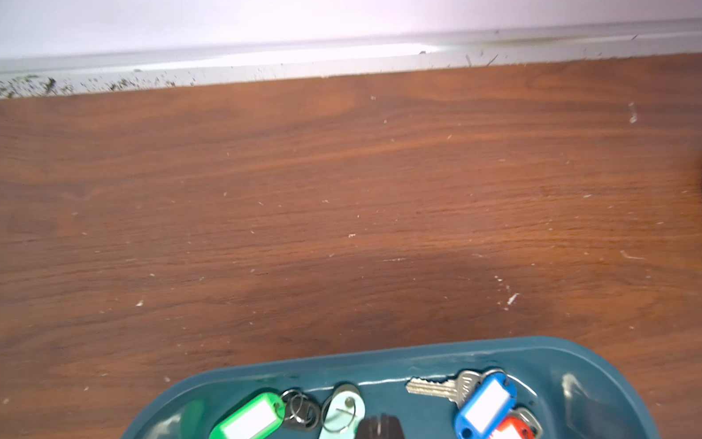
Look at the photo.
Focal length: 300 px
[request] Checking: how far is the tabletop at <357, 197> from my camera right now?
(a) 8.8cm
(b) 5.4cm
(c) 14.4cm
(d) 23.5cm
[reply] d
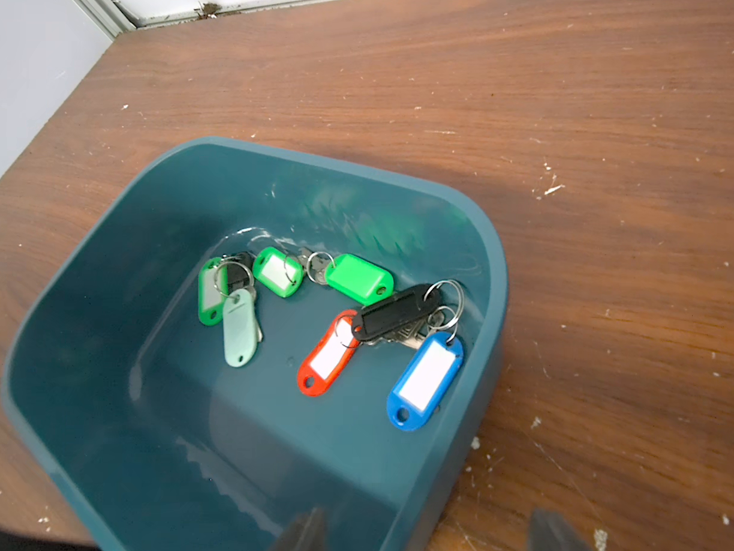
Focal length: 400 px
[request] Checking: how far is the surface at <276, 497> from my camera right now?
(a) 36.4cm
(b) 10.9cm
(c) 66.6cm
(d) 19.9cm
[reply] d
